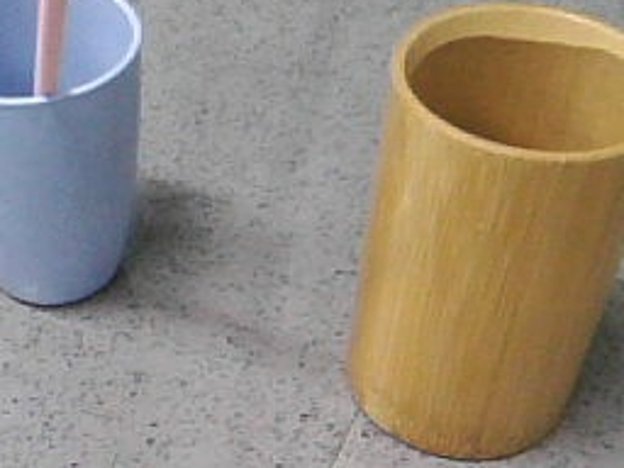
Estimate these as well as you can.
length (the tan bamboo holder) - 14.7 centimetres
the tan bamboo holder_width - 7.7 centimetres
